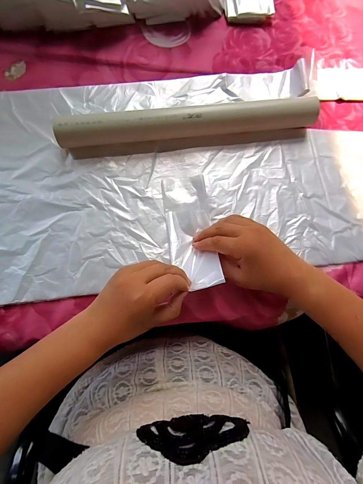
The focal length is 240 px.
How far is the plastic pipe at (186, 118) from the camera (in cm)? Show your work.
Edges: (53, 133), (319, 110)
Real size ≈ 36.6 cm
Size in pixels = √((319 - 53)² + (133 - 110)²) = 267 px
Depth = focal length · real size / size in pixels = 240 · 36.6 / 267 = 32.9 cm
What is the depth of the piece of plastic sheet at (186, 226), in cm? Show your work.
Edges: (178, 178), (201, 289)
Real size ≈ 14.9 cm
Size in pixels = √((201 - 178)² + (289 - 178)²) = 113 px
Depth = focal length · real size / size in pixels = 240 · 14.9 / 113 = 31.6 cm
